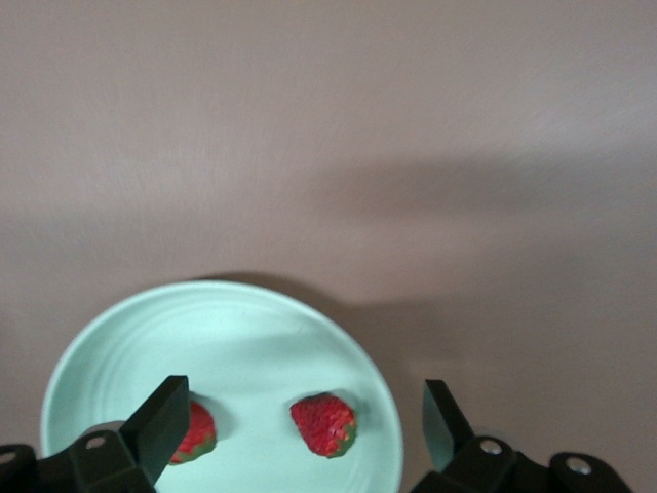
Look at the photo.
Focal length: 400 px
Operator: Locate the plate and estimate the distance from the camera (mm).
Robot: (123, 339), 225mm
Operator: Report the depth value at pixel (206, 446). Answer in mm.
Robot: 223mm
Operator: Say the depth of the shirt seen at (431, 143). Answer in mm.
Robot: not in view
Operator: Distance of pixel (498, 111) from the lens (mm)?
Robot: 207mm
